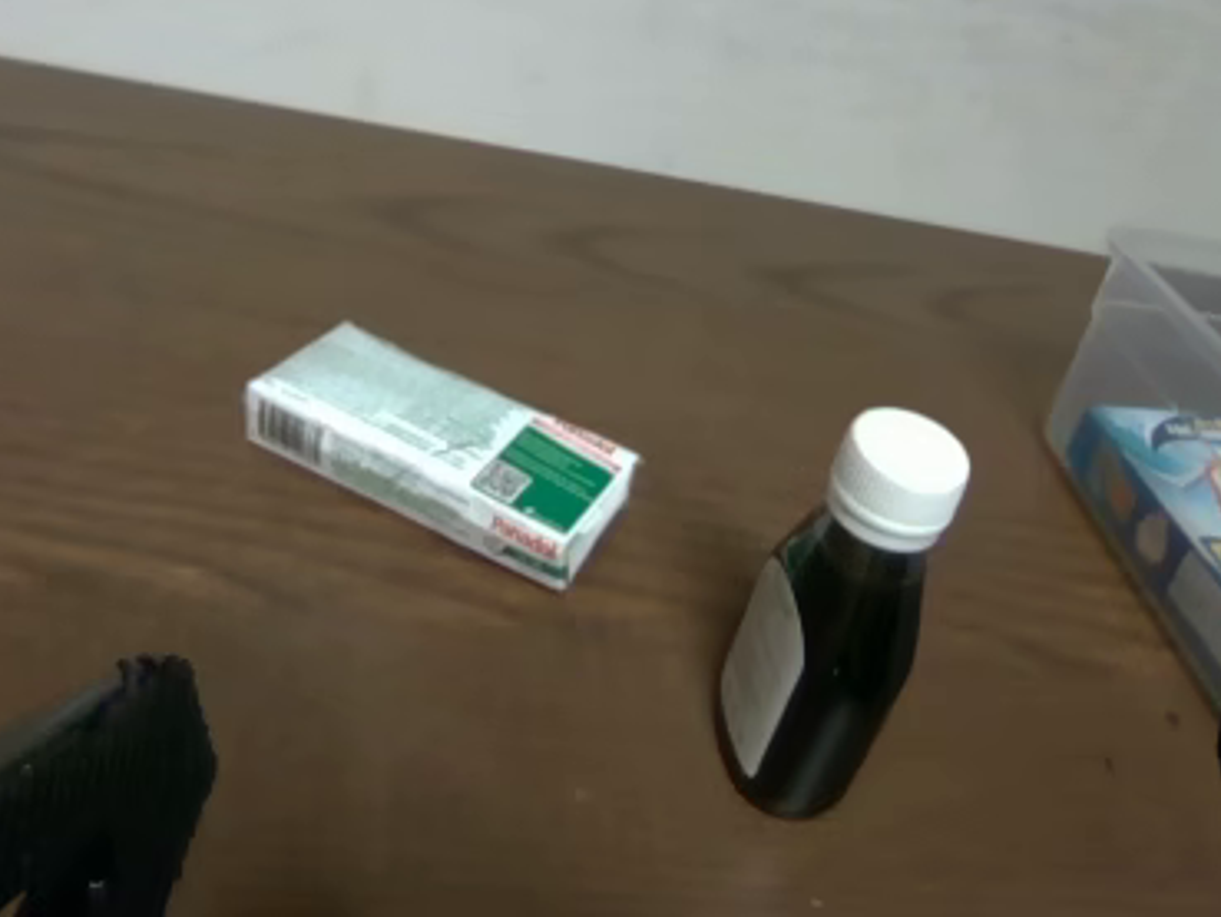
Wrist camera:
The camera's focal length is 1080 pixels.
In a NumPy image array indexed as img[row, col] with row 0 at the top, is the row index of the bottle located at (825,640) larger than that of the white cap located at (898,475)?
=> Yes.
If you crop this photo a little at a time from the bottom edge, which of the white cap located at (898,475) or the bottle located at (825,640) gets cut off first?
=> The bottle.
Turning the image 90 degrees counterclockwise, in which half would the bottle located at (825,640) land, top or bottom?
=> Top.
